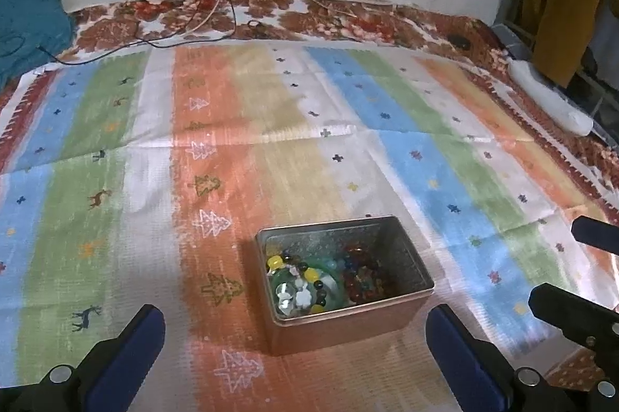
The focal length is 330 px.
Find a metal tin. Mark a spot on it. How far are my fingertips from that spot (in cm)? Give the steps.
Where the fingertips would meet: pixel (294, 303), depth: about 13.1 cm
Metal tin: pixel (381, 236), depth: about 32.5 cm
Ahead = object depth - fingertip depth = 32.5 - 13.1 = 19.4 cm
Right of the fingertips: about 9.0 cm
Down from the fingertips: about -1.7 cm
Distance = sqrt(ahead^2 + right^2 + down^2) = sqrt(19.4^2 + 9.0^2 + (-1.7)^2) = 21.5 cm
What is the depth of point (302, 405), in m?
0.231
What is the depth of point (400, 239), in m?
0.302
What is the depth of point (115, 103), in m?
0.492
